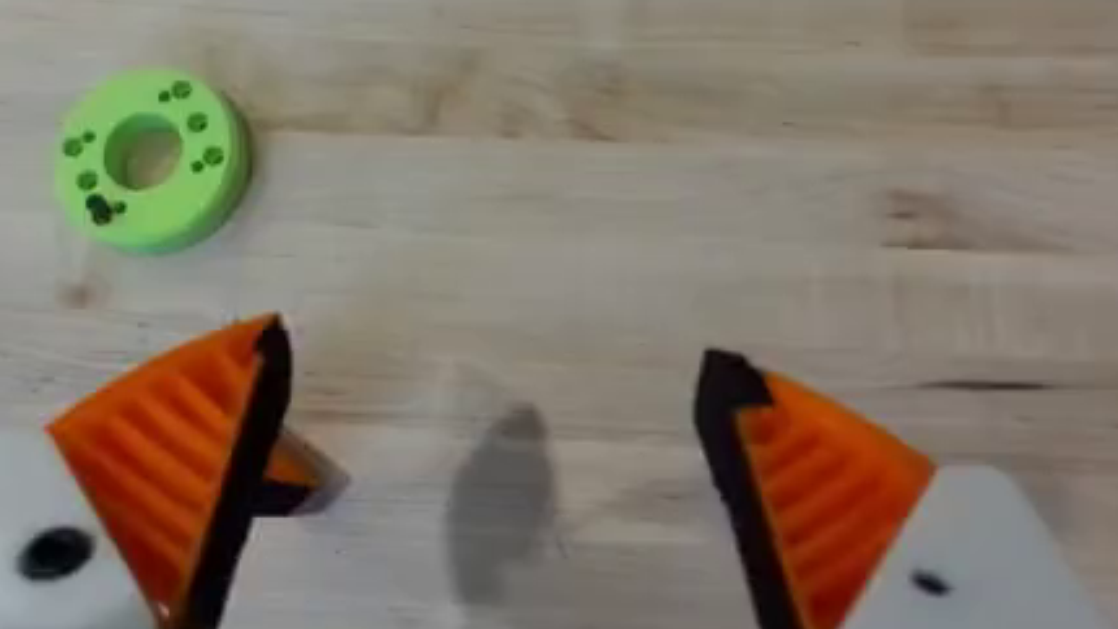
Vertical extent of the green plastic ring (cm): 2.6
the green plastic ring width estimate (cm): 9.0
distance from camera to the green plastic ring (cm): 43.2
